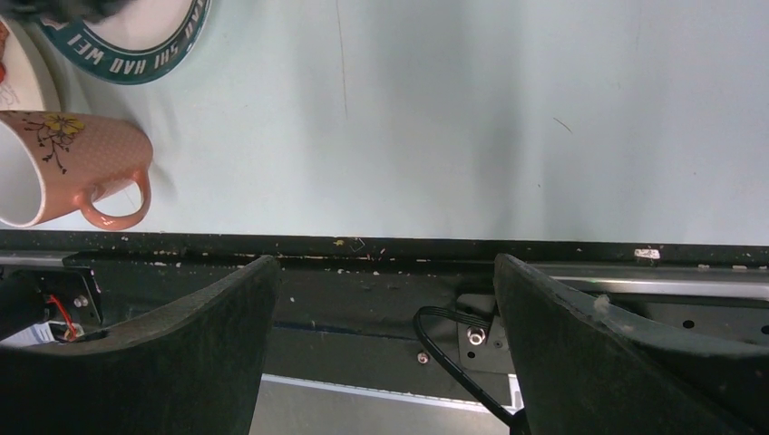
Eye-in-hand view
**In this picture, the plate at (129, 49) is left of the gripper or right?**
left

**how far is the plate at (129, 49) in front of gripper along the direction its pointing
A rough figure will do. Spell it out.**
twenty-three centimetres

**Tell me the distance from the viewpoint to the mug. A rough figure will do. Spell it out.**
twenty-eight centimetres

**The mug sideways from the fingers: how far? A rough figure will do. Spell it out.**
left: twenty-three centimetres

